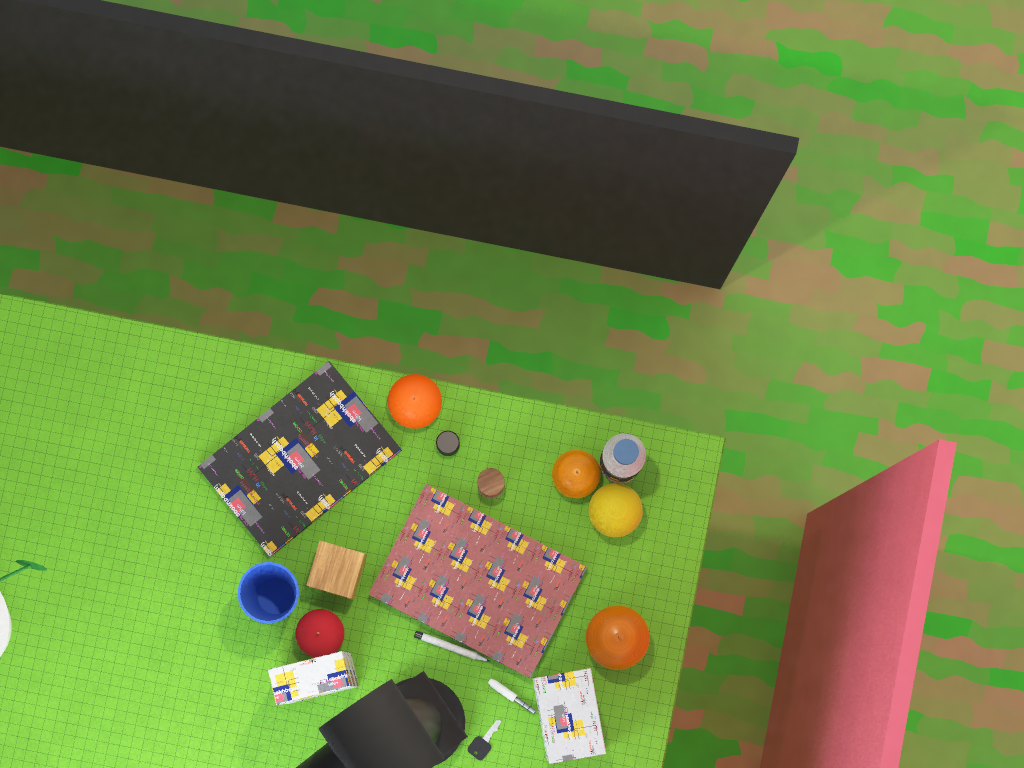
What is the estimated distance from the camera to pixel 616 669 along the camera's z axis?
3.115 m

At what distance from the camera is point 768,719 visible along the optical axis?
13.334 feet

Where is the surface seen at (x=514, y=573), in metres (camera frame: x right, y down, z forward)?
(0.003, 0.233, 3.143)

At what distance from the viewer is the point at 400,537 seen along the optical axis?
3147 mm

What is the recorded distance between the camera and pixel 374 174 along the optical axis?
12.340ft

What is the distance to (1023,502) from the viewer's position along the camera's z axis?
161.72 inches

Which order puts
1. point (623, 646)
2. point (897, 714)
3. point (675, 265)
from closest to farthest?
point (897, 714), point (623, 646), point (675, 265)

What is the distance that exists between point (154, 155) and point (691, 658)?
1.160 meters

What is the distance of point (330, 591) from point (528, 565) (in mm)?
246

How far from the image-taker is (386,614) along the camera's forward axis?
3.156 m

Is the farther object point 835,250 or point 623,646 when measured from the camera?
point 835,250

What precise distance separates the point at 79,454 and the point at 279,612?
0.318 m

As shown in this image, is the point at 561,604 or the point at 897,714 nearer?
the point at 897,714

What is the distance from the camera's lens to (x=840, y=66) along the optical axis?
4.191 m

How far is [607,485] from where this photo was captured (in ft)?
10.272

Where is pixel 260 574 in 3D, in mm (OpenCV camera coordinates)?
(-305, 231, 3103)

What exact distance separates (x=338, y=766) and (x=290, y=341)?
5.806 feet
